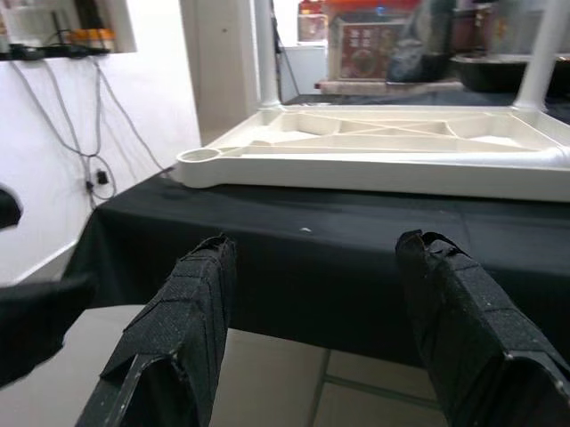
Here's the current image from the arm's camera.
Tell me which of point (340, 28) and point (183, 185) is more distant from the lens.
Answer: point (340, 28)
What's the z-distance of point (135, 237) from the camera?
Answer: 38.8 cm
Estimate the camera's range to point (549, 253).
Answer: 29.4 cm
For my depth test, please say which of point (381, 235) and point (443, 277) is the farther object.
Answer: point (381, 235)
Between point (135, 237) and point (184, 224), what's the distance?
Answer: 6.3 cm
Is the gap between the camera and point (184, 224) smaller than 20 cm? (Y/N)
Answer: N
